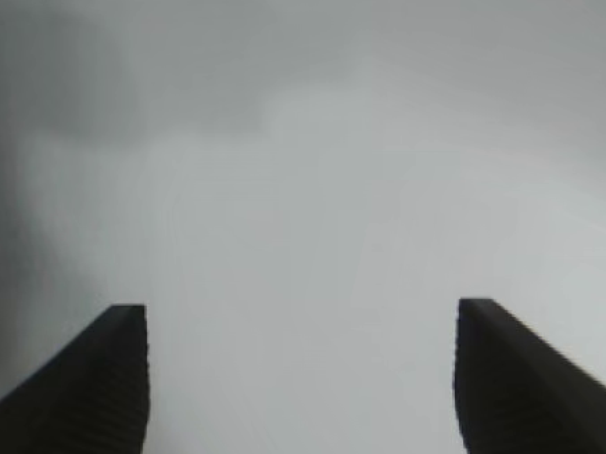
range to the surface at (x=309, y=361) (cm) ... 30.6
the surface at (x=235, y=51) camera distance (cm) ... 27.5
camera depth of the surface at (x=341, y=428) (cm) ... 31.3
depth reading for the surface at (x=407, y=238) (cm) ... 29.0
